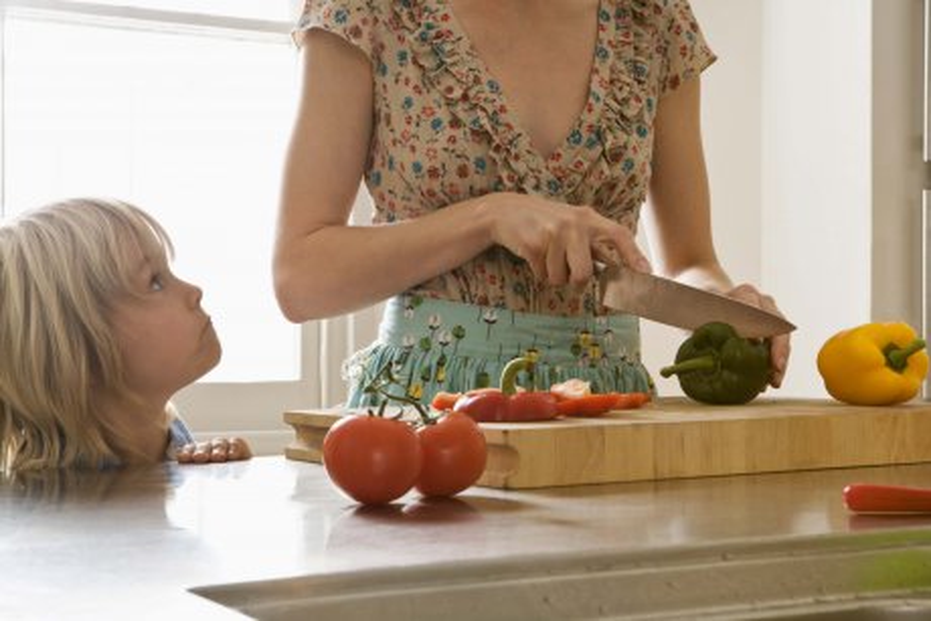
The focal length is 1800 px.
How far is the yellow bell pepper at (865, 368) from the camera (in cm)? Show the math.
Endpoints: (816, 362), (928, 362)
Physical size ≈ 11.4 cm
Size in the image = 928 − 816 = 112 px
Depth = focal length × physical size / size in the image = 1800 × 11.4 / 112 = 183.2 cm
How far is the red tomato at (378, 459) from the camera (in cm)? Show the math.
Endpoints: (323, 459), (421, 459)
Physical size ≈ 6.8 cm
Size in the image = 421 − 323 = 98 px
Depth = focal length × physical size / size in the image = 1800 × 6.8 / 98 = 124.9 cm
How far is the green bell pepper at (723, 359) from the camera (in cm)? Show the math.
Endpoints: (659, 371), (773, 371)
Physical size ≈ 11.6 cm
Size in the image = 773 − 659 = 114 px
Depth = focal length × physical size / size in the image = 1800 × 11.6 / 114 = 183.2 cm
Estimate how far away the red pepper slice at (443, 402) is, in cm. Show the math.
Endpoints: (430, 407), (461, 394)
Physical size ≈ 3.0 cm
Size in the image = √((461 − 430)² + (407 − 394)²) = 34 px
Depth = focal length × physical size / size in the image = 1800 × 3.0 / 34 = 158.8 cm
